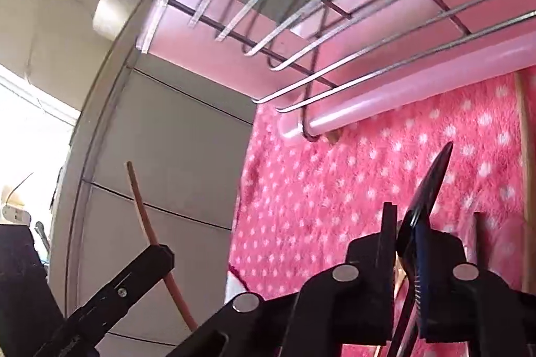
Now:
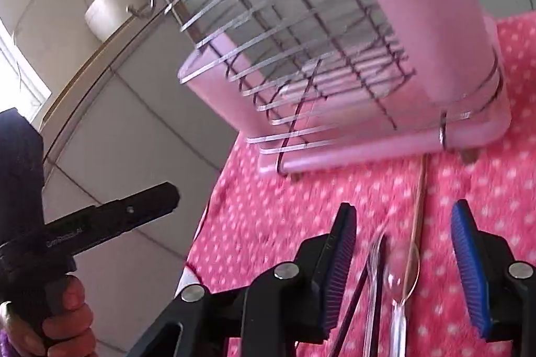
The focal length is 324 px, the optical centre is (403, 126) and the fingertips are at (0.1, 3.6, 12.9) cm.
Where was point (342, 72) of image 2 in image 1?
out of view
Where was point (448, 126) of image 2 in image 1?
out of view
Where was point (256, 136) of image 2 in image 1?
[269, 93]
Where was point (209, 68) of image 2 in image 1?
[160, 21]
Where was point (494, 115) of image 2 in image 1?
out of view
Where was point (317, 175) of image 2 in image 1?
[361, 128]
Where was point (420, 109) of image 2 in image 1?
out of view
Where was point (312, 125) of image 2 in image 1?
[338, 58]
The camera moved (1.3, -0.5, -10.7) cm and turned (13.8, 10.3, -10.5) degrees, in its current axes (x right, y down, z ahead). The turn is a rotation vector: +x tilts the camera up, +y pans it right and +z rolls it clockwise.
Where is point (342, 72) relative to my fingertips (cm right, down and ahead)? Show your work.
Same point in image 1: out of view, so can't triangulate
Depth by eye ≈ 36.0 cm
Right of the camera = (x − centre x) × depth ÷ focal length = (342 − 403) × 36.0 ÷ 324 = -6.8 cm
Down from the camera = (y − centre y) × depth ÷ focal length = (72 − 126) × 36.0 ÷ 324 = -6.0 cm
From the fingertips = (right, down, depth) − fingertips = (-6.8, -6.0, 36.0) − (0.1, 3.6, 12.9) = (-6.9, -9.6, 23.1) cm
Between the fingers? no
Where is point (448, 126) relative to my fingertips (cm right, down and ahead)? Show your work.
Same point in image 1: out of view, so can't triangulate
Depth by eye ≈ 24.0 cm
Right of the camera = (x − centre x) × depth ÷ focal length = (448 − 403) × 24.0 ÷ 324 = 3.3 cm
Down from the camera = (y − centre y) × depth ÷ focal length = (126 − 126) × 24.0 ÷ 324 = 0.0 cm
From the fingertips = (right, down, depth) − fingertips = (3.3, 0.0, 24.0) − (0.1, 3.6, 12.9) = (3.2, -3.6, 11.1) cm
Between the fingers? no
